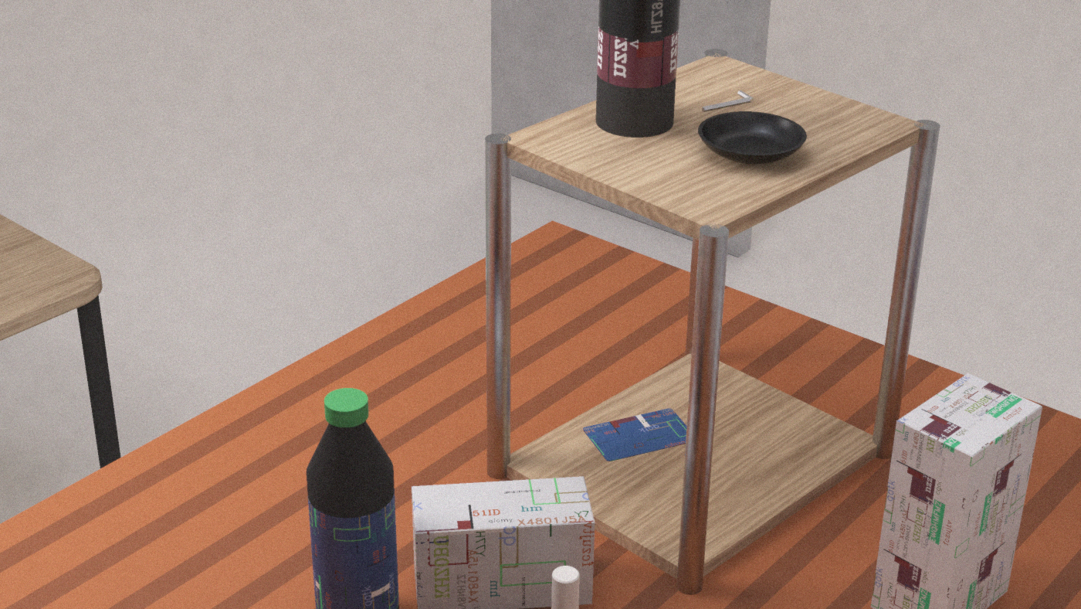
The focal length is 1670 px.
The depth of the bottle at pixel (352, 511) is 3.8 feet.
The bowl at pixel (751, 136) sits 4.1 feet from the camera.
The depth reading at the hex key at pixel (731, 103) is 4.3 feet.
